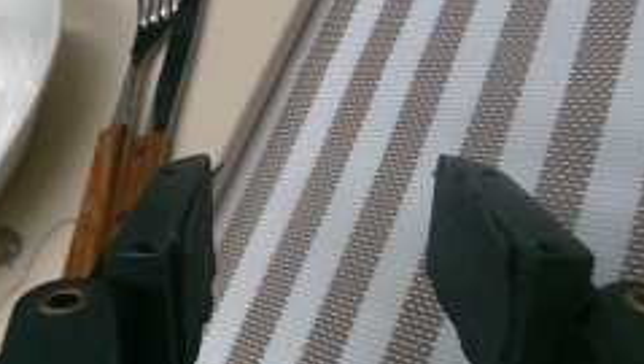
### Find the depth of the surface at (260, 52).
0.224 m.

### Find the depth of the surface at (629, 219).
0.139 m.

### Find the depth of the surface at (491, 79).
0.174 m.

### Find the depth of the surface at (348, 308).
0.158 m.

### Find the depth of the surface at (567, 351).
0.074 m.

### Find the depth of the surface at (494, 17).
0.184 m.

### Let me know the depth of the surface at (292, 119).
0.202 m.

